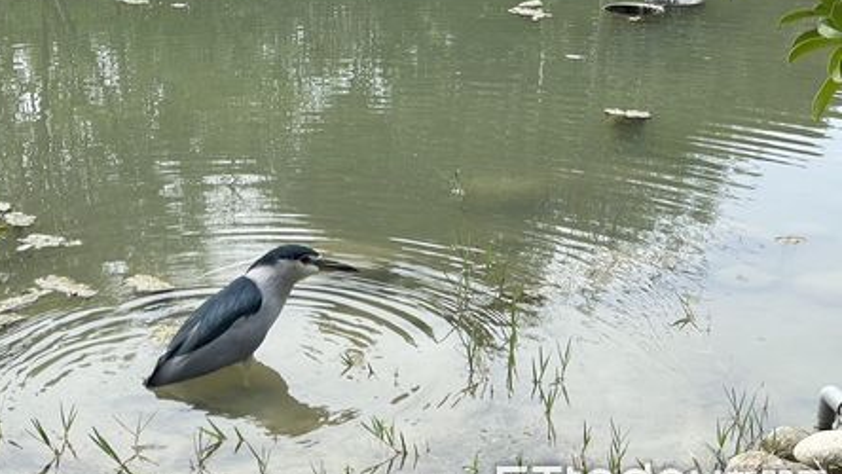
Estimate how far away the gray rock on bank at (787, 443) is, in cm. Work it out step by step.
Opposite edges: (760, 447), (810, 432)
Real span ≈ 13.9 cm
Span in the image = √((810 - 760)² + (447 - 432)²) = 52 px
Focal length ≈ 1350 px
Depth = focal length · real span / span in the image = 1350 · 13.9 / 52 = 360.9 cm
